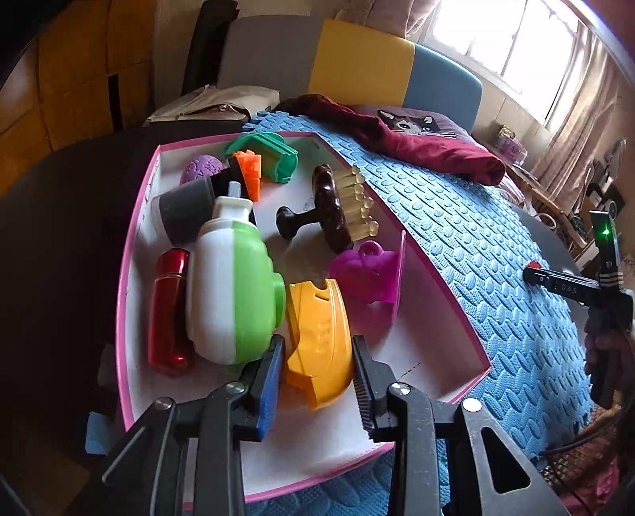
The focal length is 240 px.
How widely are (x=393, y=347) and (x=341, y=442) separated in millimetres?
67

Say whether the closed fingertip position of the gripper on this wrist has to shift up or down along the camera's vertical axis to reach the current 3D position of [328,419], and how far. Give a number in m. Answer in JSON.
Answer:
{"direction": "down", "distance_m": 0.039}

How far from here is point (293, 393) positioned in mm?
116

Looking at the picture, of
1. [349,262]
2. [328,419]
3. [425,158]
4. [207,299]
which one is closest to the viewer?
[207,299]

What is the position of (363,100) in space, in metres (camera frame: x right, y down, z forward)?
(0.186, -0.685, 0.751)

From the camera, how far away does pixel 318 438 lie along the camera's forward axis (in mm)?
103

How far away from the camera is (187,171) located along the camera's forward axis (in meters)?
0.17

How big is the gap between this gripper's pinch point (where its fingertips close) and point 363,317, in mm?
38

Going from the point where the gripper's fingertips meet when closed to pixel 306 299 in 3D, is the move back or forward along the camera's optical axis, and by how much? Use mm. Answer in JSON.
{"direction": "back", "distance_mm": 21}

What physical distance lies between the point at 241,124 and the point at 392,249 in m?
0.35

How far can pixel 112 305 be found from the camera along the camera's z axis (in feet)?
0.42

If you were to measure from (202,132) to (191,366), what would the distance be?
0.38 meters

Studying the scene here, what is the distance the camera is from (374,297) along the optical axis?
0.14m

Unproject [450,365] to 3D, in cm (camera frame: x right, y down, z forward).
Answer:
(9.2, 6.0, 13.9)

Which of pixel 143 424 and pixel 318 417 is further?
pixel 318 417

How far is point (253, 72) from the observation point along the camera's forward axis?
2.181ft

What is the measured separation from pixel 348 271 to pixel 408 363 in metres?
0.07

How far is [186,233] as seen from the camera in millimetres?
131

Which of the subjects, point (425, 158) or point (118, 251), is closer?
point (118, 251)

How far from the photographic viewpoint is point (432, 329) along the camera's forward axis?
15.2 cm

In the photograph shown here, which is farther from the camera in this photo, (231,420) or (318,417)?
(318,417)

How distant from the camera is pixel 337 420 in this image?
4.37 inches

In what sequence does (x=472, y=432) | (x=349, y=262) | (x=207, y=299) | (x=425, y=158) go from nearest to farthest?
(x=472, y=432) < (x=207, y=299) < (x=349, y=262) < (x=425, y=158)

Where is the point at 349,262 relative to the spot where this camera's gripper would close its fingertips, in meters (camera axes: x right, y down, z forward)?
(0.019, -0.043, 0.008)

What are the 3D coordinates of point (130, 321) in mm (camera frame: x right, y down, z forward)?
(-97, 23, 100)

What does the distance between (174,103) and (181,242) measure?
2.408 ft

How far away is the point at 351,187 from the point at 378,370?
0.359ft
